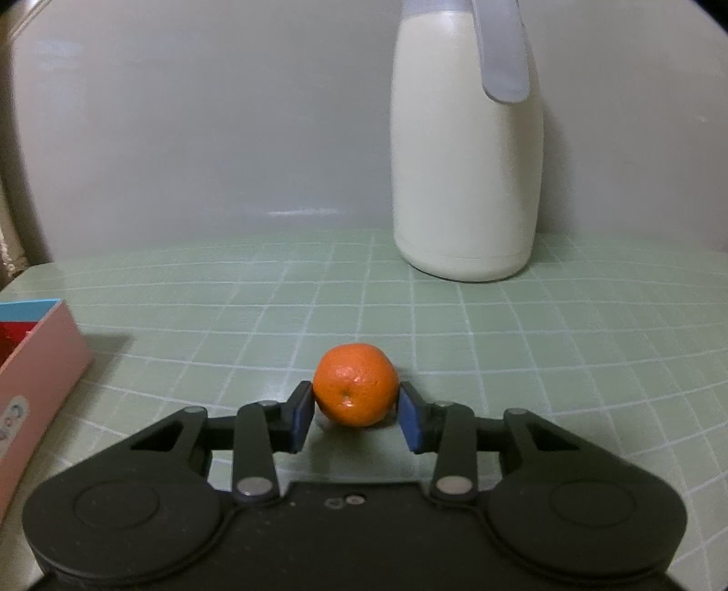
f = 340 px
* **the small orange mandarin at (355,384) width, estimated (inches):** 1.3
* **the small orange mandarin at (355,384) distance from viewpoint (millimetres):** 123
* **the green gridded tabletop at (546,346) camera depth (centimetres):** 18.7
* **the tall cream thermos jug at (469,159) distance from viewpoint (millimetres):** 197
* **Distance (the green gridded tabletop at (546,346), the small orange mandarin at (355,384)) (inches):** 5.3
